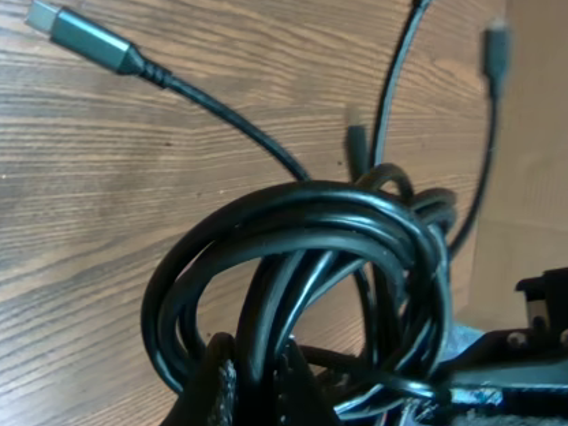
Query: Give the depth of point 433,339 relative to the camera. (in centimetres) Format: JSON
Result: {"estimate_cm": 13.2}
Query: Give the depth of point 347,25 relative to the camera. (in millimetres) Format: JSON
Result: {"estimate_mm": 435}
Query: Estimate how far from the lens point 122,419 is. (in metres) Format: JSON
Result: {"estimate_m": 0.320}
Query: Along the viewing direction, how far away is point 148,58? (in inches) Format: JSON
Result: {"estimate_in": 11.1}
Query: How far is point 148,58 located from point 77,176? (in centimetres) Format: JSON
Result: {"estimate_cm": 9.0}
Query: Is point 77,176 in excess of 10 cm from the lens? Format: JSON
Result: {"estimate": true}
